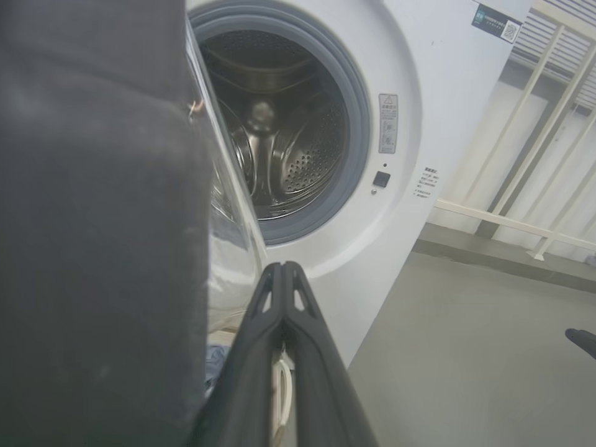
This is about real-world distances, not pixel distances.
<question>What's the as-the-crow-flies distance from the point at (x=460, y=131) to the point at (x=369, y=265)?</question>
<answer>Estimated: 0.226 meters.</answer>
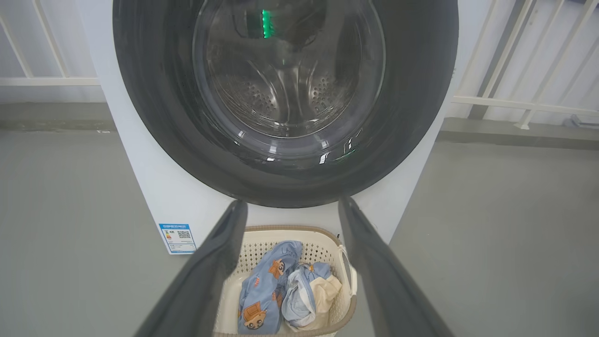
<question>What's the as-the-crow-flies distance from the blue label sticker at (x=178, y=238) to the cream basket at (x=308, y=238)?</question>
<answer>Estimated: 0.278 meters.</answer>
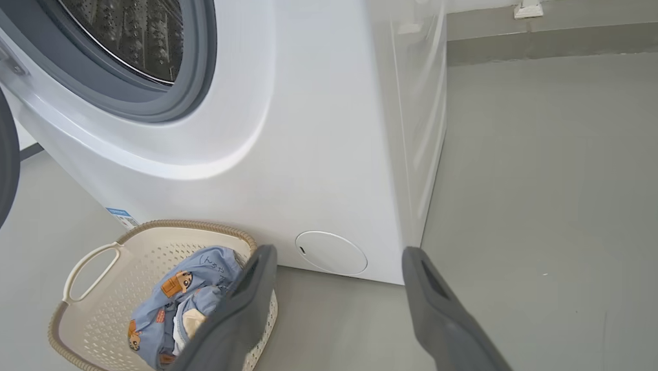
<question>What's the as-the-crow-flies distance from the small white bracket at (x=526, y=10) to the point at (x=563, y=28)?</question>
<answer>Estimated: 0.125 meters.</answer>
